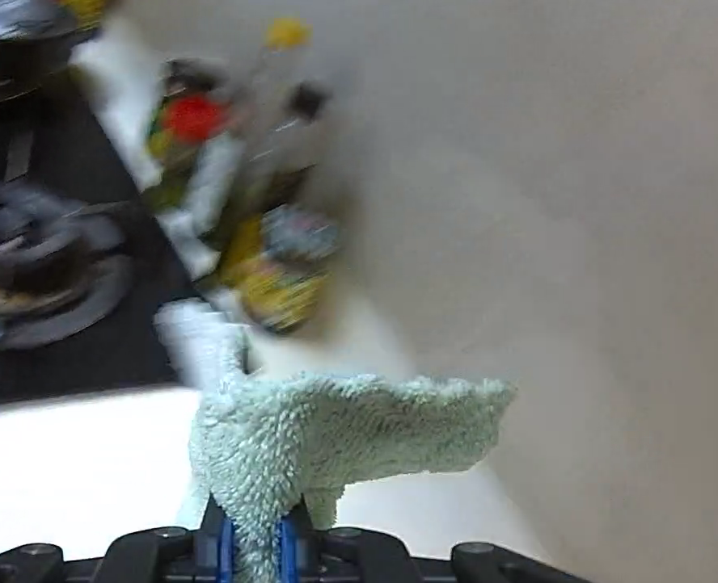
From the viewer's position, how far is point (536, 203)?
1.251 feet

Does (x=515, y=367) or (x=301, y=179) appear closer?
(x=515, y=367)

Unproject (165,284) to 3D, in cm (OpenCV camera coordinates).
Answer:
(-17.1, -0.8, 51.9)

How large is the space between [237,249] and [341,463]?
0.408 meters

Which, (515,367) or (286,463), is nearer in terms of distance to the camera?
(286,463)

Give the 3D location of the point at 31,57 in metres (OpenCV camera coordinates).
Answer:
(-0.367, -0.287, 0.592)

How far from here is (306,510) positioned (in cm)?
11.0

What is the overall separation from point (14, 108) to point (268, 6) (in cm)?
34.1

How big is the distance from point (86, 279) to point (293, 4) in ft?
1.106

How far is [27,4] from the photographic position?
724 millimetres

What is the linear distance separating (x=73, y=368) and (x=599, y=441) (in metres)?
0.367

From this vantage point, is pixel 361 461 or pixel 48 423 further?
pixel 48 423

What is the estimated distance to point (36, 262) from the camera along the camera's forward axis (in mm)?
410

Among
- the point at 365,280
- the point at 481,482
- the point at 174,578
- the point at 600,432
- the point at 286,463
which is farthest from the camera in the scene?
the point at 365,280

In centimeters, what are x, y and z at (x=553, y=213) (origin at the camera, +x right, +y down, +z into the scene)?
(12.6, -5.1, 37.3)

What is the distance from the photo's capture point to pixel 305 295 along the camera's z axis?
50.7cm

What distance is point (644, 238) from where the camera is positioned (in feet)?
1.067

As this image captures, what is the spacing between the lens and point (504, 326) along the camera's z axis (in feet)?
1.325

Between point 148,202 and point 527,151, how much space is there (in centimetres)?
39.7

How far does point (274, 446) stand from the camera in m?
0.113

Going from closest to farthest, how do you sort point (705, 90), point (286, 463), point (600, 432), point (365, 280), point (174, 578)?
point (174, 578), point (286, 463), point (705, 90), point (600, 432), point (365, 280)

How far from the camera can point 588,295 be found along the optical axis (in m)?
0.356

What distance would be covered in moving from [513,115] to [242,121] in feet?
0.760
